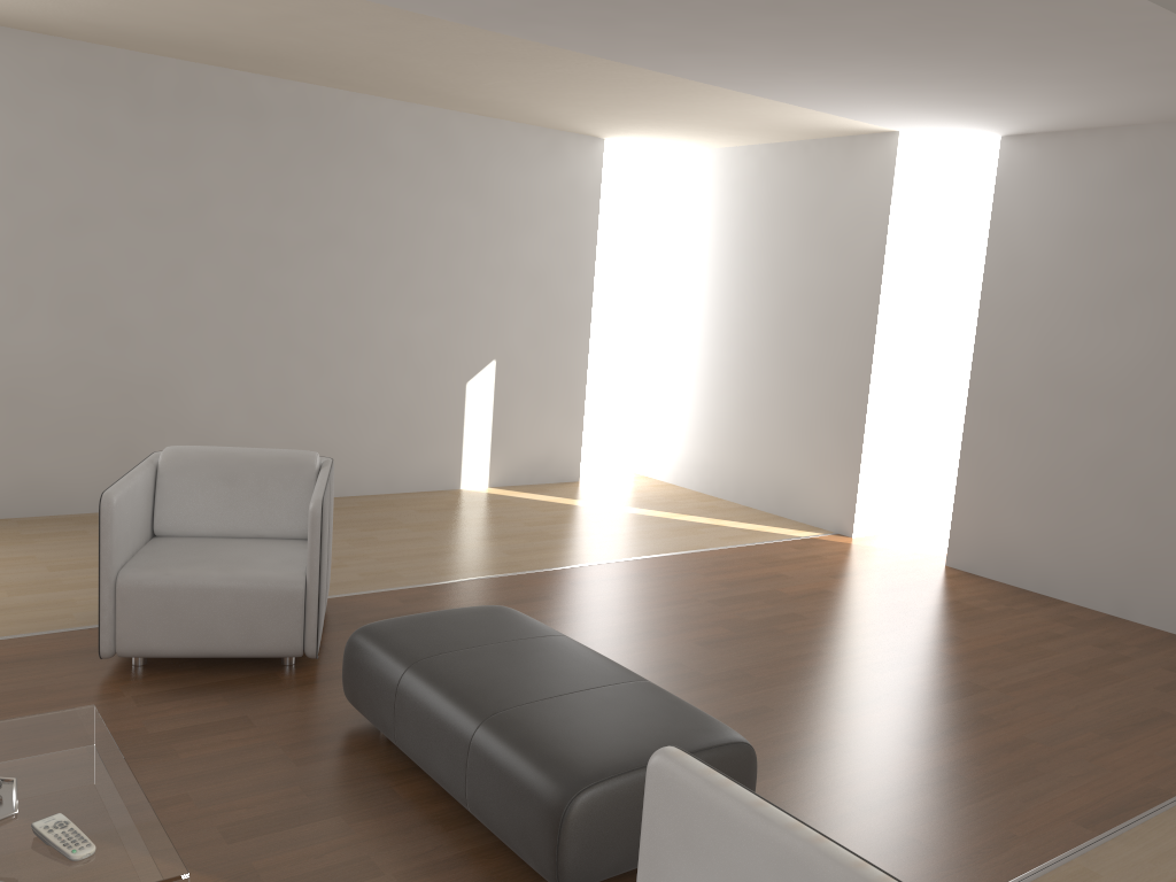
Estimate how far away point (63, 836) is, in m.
2.042
